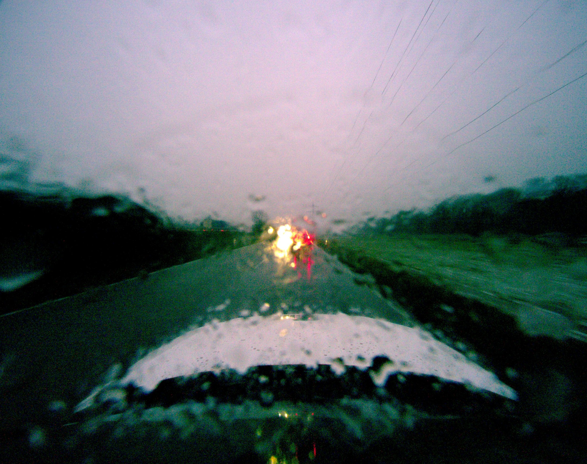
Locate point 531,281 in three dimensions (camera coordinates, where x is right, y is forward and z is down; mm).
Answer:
(18622, 17506, 4029)

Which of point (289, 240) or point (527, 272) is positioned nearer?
point (289, 240)

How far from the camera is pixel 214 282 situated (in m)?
6.84

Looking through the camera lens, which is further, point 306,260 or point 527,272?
point 527,272

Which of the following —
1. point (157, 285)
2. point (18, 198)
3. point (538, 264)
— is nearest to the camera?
point (157, 285)

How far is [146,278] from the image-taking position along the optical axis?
8.07 meters

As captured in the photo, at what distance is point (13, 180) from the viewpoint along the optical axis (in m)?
10.0

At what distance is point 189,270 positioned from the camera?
29.8 ft

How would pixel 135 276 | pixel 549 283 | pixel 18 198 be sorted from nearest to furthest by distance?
pixel 135 276
pixel 18 198
pixel 549 283

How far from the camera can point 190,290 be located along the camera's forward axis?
609cm

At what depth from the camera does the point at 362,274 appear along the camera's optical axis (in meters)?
7.77

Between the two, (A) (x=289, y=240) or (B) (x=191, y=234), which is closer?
(A) (x=289, y=240)

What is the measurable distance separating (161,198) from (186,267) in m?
10.2

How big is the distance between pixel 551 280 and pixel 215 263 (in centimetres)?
2533

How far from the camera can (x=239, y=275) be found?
26.2ft

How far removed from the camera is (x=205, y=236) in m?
40.5

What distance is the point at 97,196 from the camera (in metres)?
12.4

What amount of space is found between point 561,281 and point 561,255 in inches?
834

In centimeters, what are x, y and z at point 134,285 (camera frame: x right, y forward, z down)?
(-502, 675, 166)

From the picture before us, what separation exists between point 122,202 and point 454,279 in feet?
83.4

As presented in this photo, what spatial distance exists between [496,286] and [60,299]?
77.6 feet

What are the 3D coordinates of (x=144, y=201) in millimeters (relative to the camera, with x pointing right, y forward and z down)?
(-10312, 14763, -1921)

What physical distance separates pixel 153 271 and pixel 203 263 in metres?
2.67
